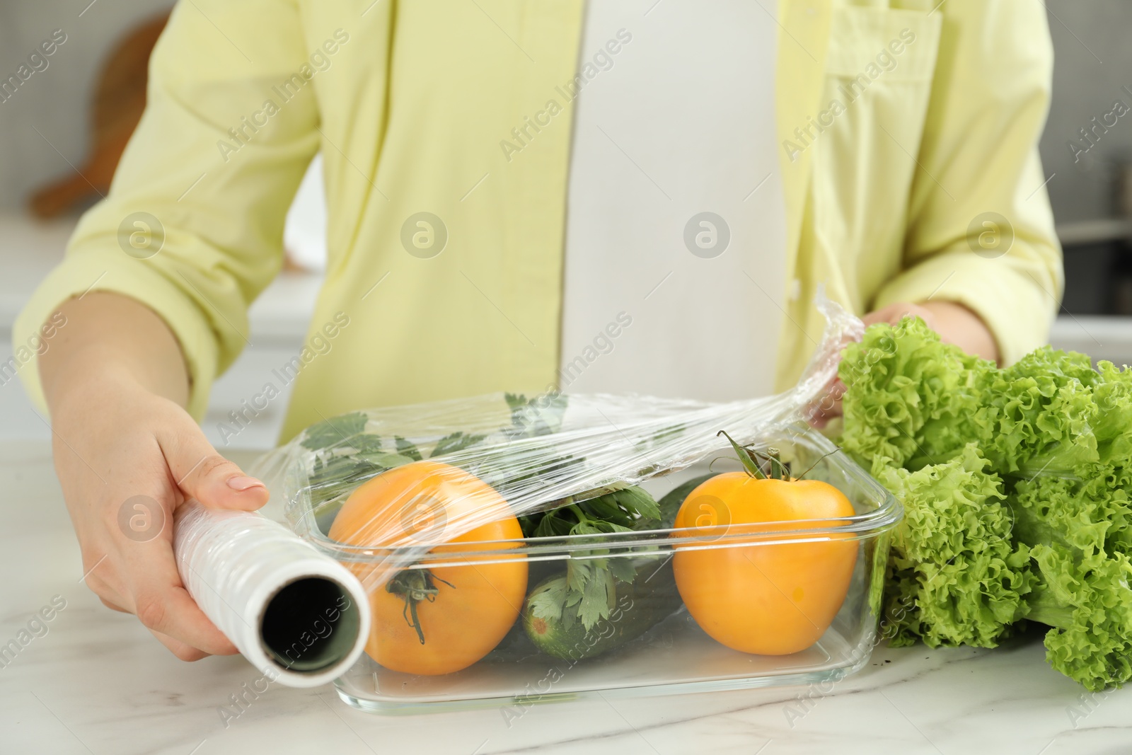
Question: Next, the distance between the plastic roll core located at column 273, row 594 and the rectangular glass dish located at column 658, row 600.
[A] 15.3cm
[B] 32.9cm
[C] 7.1cm
[D] 3.3cm
Answer: [A]

Question: Could you estimate how far the plastic roll core located at column 273, row 594 is from the camera?
[A] 29.8cm
[B] 120.7cm
[C] 75.8cm
[D] 47.5cm
Answer: [D]

Question: Give the 3D distance separating the green zucchini located at column 611, row 627 and the green lettuce located at column 954, row 555.
[A] 49.2cm
[B] 27.0cm
[C] 14.9cm
Answer: [C]

Question: How far does the rectangular glass dish lie from the point of view of this shot?
[A] 35.4cm
[B] 53.9cm
[C] 82.0cm
[D] 23.3cm
Answer: [B]

Question: please estimate depth for the green zucchini located at column 611, row 627
[A] 53.7cm
[B] 27.4cm
Answer: [A]

Question: I'd like the distance from the camera to the green lettuce located at column 954, row 555.
[A] 177.1cm
[B] 82.8cm
[C] 56.6cm
[D] 121.1cm
Answer: [C]

Question: Find the distance between the yellow tomato located at column 436, row 594 and the camera.
[A] 51.5cm
[B] 24.2cm
Answer: [A]

